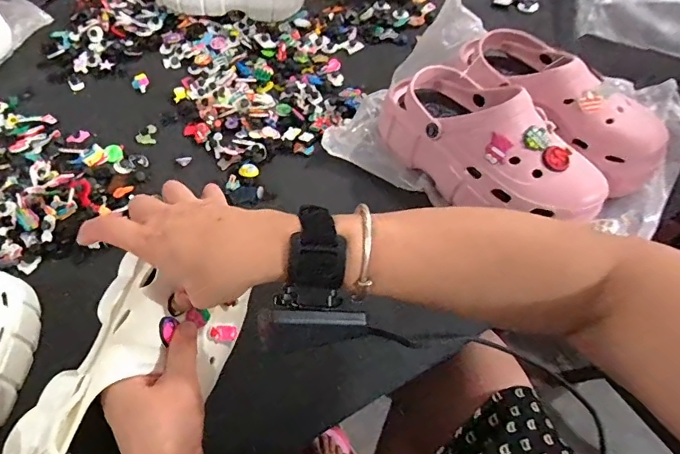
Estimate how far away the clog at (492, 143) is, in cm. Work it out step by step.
Endpoints: (379, 116), (608, 184)
Actual span ~ 26.3 cm
Apparent span = sqrt((608 - 379)**2 + (184 - 116)**2) = 239 px
Focal length ~ 460 px
Distance = focal length * actual span / apparent span = 460 * 26.3 / 239 = 50.6 cm
